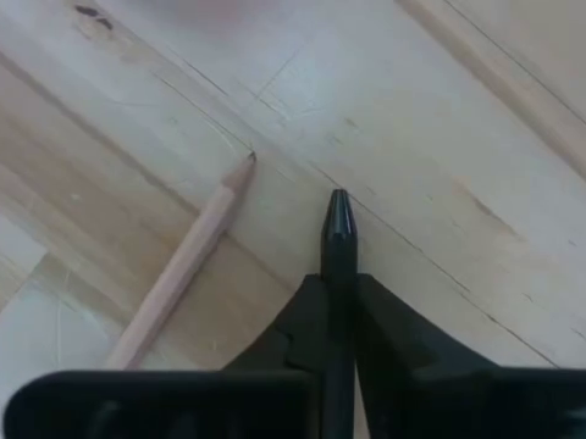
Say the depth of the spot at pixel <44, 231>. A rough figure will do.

0.11m.

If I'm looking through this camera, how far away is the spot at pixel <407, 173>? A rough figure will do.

0.11m.

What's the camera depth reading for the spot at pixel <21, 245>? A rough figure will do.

0.11m.

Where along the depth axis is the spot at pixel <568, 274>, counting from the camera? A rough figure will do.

0.12m.

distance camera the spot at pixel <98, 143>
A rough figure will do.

0.11m.

